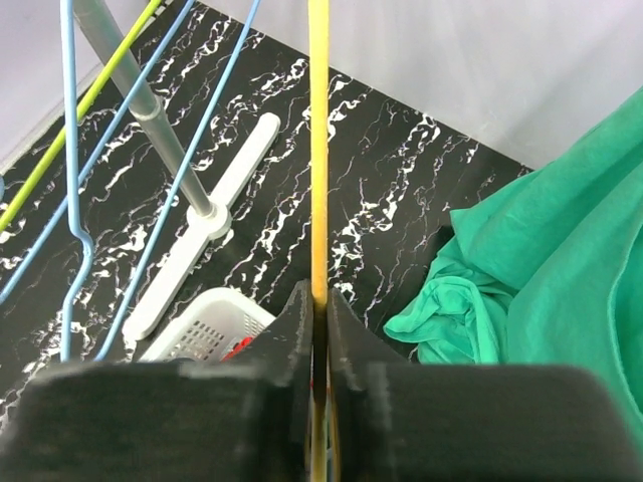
> From the surface at (289, 114), how far is the surface at (165, 169)? Answer in mm.
About 212 mm.
> distance from camera to the surface at (520, 360)? Answer in mm.
Looks like 389 mm.
> What distance is the surface at (284, 275) from the camera at? Answer in mm.
Somewhere near 549 mm.
> What distance separates the surface at (289, 114) from the camera? Answer in mm.
Roughly 632 mm.
> Range to the surface at (558, 85)? Answer in mm.
Somewhere near 475 mm.
> What's the z-distance of the surface at (165, 169) from the camera? Answer in mm.
About 595 mm from the camera.
> What depth would a depth sensor at the camera report for the surface at (134, 106)? Answer in mm.
The surface at (134, 106) sits about 312 mm away.
